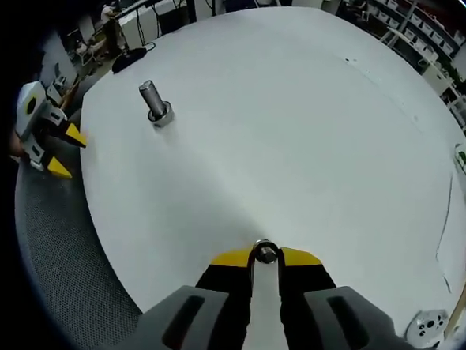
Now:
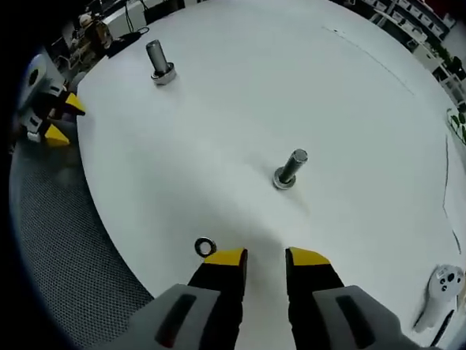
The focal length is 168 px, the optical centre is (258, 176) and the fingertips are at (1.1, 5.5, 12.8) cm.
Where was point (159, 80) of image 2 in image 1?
[156, 122]
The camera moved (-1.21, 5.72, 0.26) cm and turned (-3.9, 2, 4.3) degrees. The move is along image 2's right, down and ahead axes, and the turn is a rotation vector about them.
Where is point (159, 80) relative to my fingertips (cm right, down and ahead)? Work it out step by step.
Same point in image 1: (156, 122)
Lens distortion: too large to triangulate
Depth by eye ≈ 17.1 cm
Right of the camera ≈ -13.4 cm
Down from the camera ≈ -13.2 cm
From the fingertips = (right, down, depth) − fingertips = (-13.4, -13.2, 17.1) − (1.1, 5.5, 12.8) = (-14.5, -18.7, 4.3) cm
Between the fingers? no
